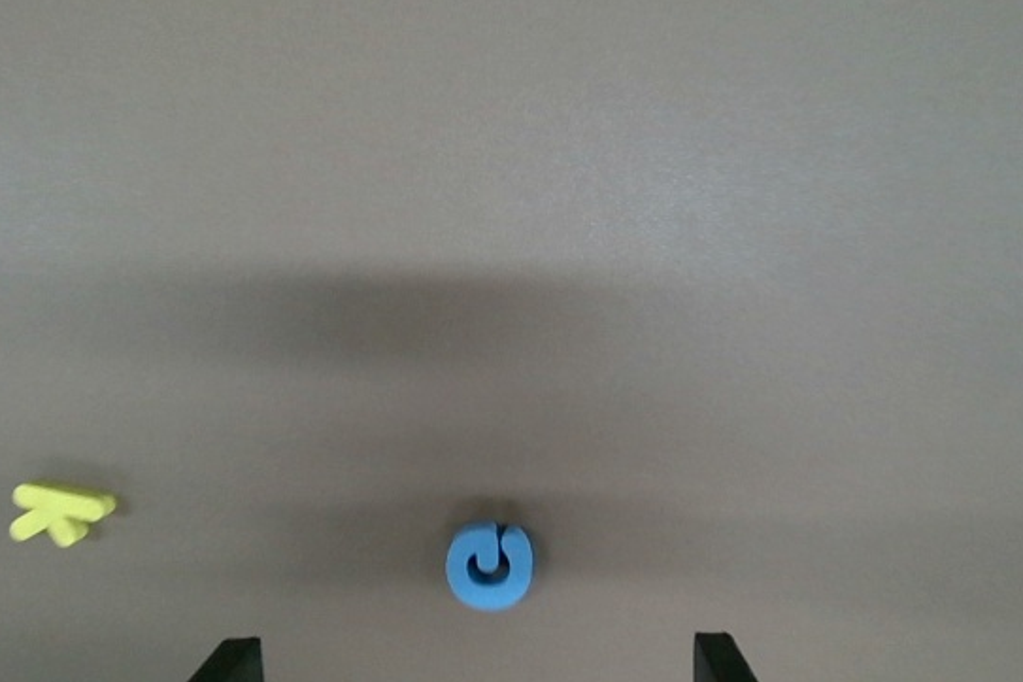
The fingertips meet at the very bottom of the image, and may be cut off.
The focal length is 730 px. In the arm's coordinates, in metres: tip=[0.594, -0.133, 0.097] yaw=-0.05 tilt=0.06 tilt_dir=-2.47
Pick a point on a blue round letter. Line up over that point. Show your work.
Blue round letter: pixel (487, 565)
Where the gripper would land: (507, 503)
Error right in the picture ≈ -0.007 m
Error up in the picture ≈ -0.021 m
Picture right, in the arm's axes = (cos(yaw), sin(yaw)) = (cos(-0.05), sin(-0.05)) = (0.999, -0.050)
Picture up, in the arm's axes = (-sin(yaw), cos(yaw)) = (0.050, 0.999)
Move = error right · picture right + error up · picture up = -0.007 · (0.999, -0.050) + (-0.021) · (0.050, 0.999) = (-0.008, -0.021) m
New position = tip + move = (0.594, -0.133) + (-0.008, -0.021) = (0.586, -0.154) m
Length of the move = √((-0.008)² + (-0.021)²) = 0.022 m
Lined up to begin with (within 0.02 m)? 0.022 ≥ 0.02, so no
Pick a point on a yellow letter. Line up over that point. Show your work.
Yellow letter: pixel (61, 514)
Where the gripper would land: (507, 503)
Error right in the picture ≈ -0.164 m
Error up in the picture ≈ -0.003 m
Picture right, in the arm's axes = (cos(yaw), sin(yaw)) = (cos(-0.05), sin(-0.05)) = (0.999, -0.050)
Picture up, in the arm's axes = (-sin(yaw), cos(yaw)) = (0.050, 0.999)
Move = error right · picture right + error up · picture up = -0.164 · (0.999, -0.050) + (-0.003) · (0.050, 0.999) = (-0.164, 0.005) m
New position = tip + move = (0.594, -0.133) + (-0.164, 0.005) = (0.430, -0.128) m
Length of the move = √((-0.164)² + 0.005²) = 0.164 m
Lined up to begin with (within 0.02 m)? 0.164 ≥ 0.02, so no
